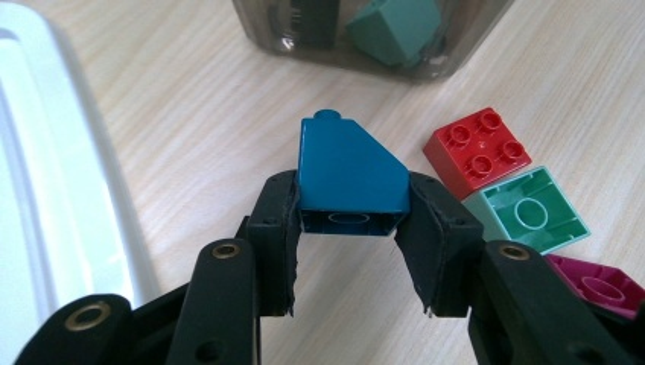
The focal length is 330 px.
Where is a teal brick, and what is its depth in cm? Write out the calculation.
Position in the image: (393, 26)
Endpoints: (349, 32), (434, 32)
Apparent size = 434 − 349 = 85 px
Actual size ≈ 3.8 cm
Depth = focal length × actual size / apparent size = 330 × 3.8 / 85 = 14.8 cm
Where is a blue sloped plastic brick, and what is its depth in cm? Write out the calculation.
Position in the image: (352, 177)
Endpoints: (298, 172), (408, 172)
Apparent size = 408 − 298 = 110 px
Actual size ≈ 3.3 cm
Depth = focal length × actual size / apparent size = 330 × 3.3 / 110 = 9.9 cm
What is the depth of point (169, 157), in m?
0.165
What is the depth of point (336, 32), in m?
0.156
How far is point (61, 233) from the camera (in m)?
0.144
